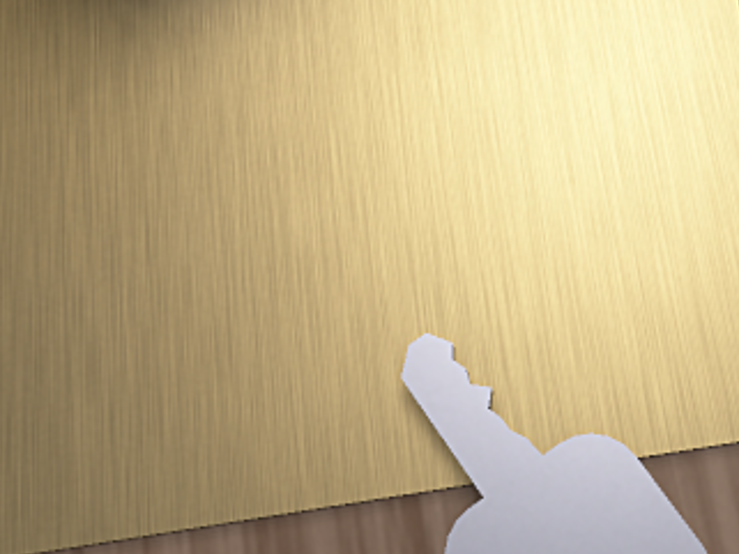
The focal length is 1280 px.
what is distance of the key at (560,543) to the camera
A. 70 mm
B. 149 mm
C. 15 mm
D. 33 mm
B. 149 mm
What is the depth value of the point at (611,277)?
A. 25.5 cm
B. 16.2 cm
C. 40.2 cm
B. 16.2 cm
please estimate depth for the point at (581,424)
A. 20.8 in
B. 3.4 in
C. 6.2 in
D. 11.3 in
C. 6.2 in
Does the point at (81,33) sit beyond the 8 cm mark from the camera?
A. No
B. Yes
B. Yes
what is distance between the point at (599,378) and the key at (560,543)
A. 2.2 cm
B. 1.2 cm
A. 2.2 cm
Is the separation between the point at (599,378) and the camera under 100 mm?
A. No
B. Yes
A. No
